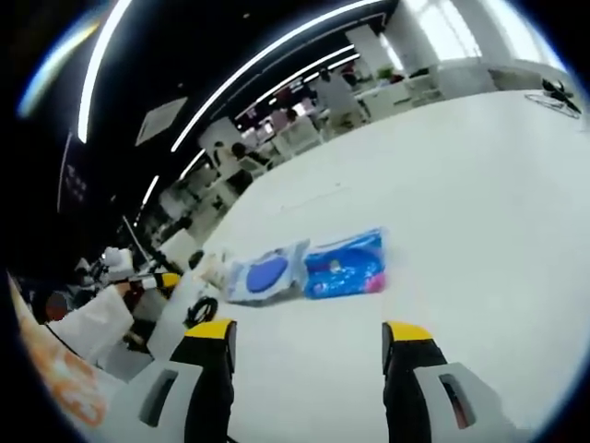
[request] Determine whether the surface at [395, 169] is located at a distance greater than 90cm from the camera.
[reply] Nope.
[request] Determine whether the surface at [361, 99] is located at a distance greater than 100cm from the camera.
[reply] Yep.
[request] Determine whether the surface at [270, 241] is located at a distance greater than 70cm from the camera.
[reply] Nope.
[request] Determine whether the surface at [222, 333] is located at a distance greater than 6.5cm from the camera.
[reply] Yep.
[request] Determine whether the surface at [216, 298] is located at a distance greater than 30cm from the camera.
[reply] Yep.
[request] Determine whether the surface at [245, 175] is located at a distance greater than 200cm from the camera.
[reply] Yep.
